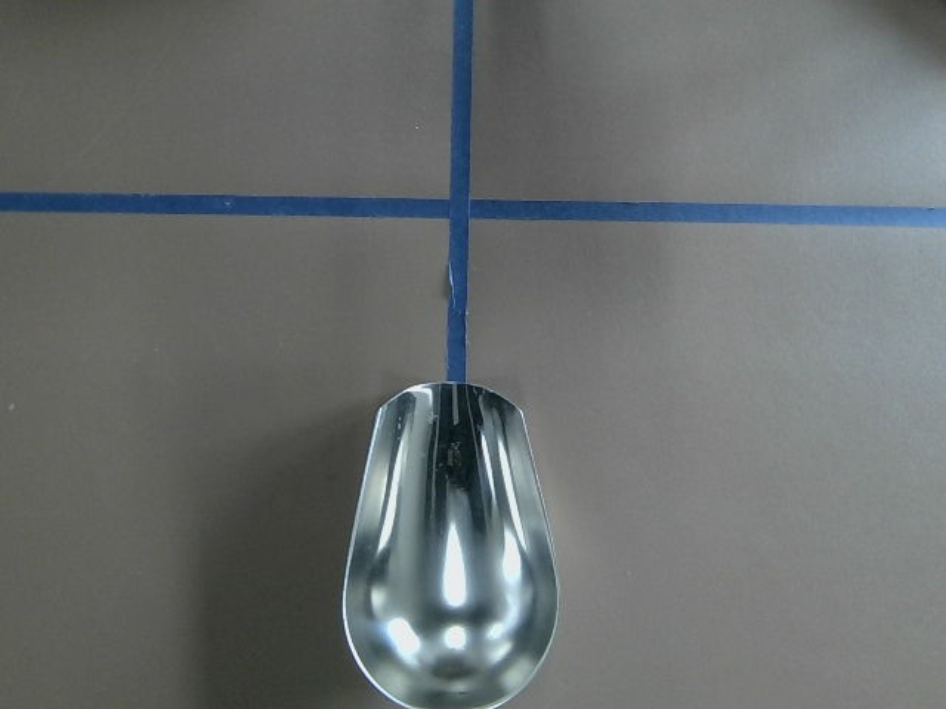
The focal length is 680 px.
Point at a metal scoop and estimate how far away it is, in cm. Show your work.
Pixel: (451, 584)
Edge pixels: (351, 545), (552, 545)
Apparent size = 552 - 351 = 201 px
True size ~ 9.3 cm
Depth = focal length * true size / apparent size = 680 * 9.3 / 201 = 31.5 cm
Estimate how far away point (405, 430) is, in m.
0.329
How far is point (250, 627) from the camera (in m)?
0.343
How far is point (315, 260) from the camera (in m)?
0.348
